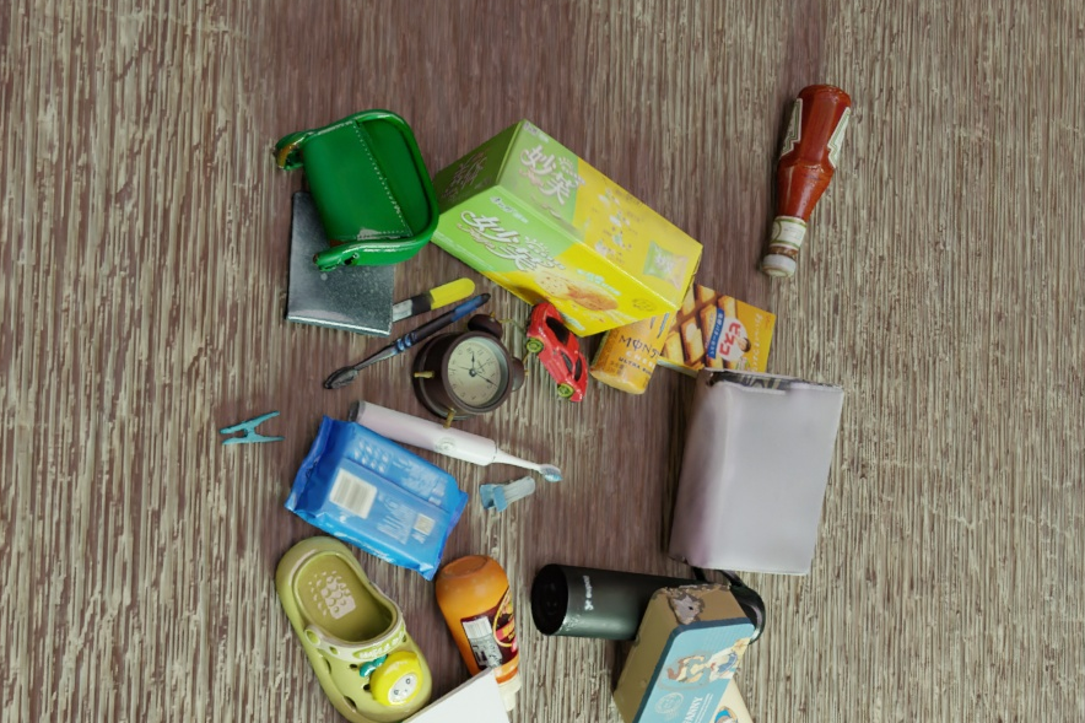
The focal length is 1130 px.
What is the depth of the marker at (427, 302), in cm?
102.6
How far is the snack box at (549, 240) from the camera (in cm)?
100.9
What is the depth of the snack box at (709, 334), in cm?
116.4
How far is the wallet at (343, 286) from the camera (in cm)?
98.6
